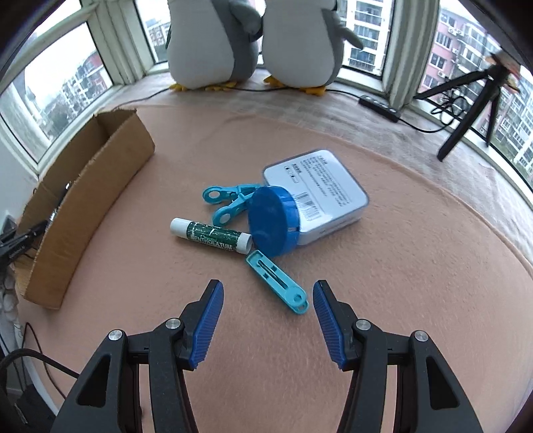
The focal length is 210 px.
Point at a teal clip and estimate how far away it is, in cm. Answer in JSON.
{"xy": [291, 293], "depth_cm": 12.0}
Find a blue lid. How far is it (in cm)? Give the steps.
Position in the image: (272, 211)
Edges: (269, 186), (278, 255)
Span in the image = √((278 - 269)² + (255 - 186)²) = 70 px
Actual span ≈ 4.6 cm
Depth = focal length · actual span / span in the image = 210 · 4.6 / 70 = 13.8 cm
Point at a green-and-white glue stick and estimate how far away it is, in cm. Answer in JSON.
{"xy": [197, 232], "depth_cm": 15.4}
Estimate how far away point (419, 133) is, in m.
0.219
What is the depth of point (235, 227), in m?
0.171
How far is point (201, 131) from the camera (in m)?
0.236
